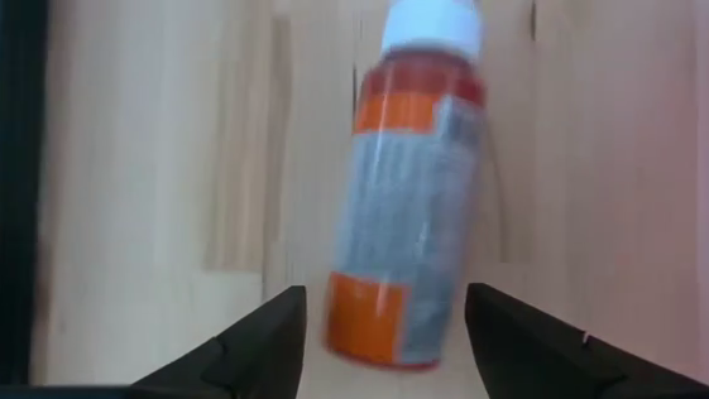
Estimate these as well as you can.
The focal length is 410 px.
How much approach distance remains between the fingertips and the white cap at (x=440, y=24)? About 15mm, forward only.
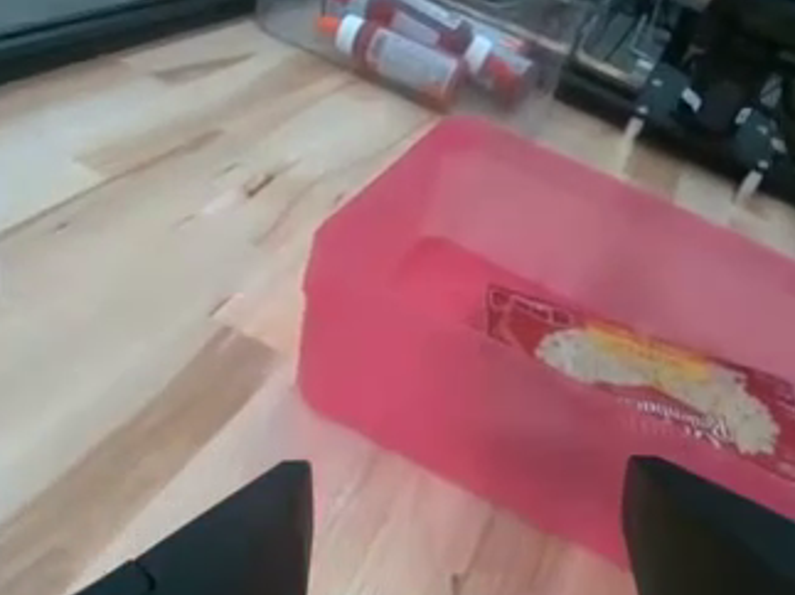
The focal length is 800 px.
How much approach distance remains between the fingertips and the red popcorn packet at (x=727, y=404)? About 239mm, forward only.
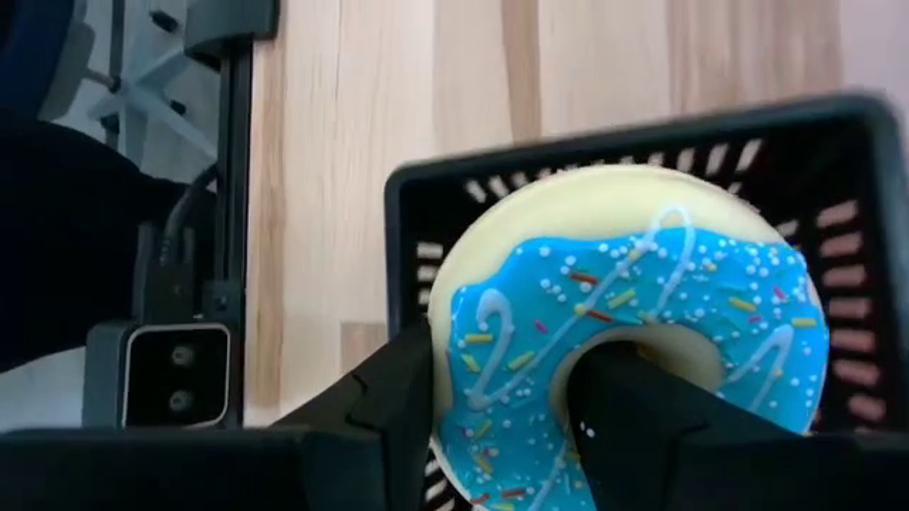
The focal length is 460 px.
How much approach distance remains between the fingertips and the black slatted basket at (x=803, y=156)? About 11mm, forward only.
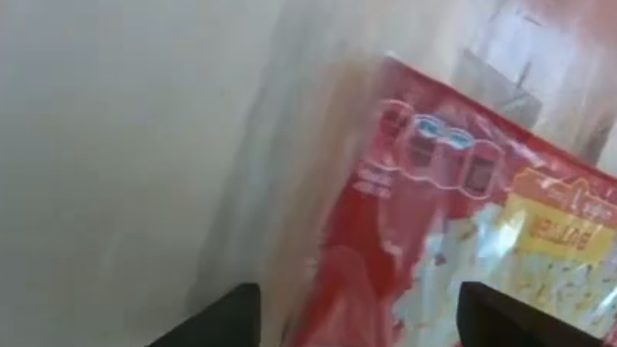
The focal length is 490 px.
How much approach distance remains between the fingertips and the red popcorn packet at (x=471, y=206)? About 9mm, forward only.
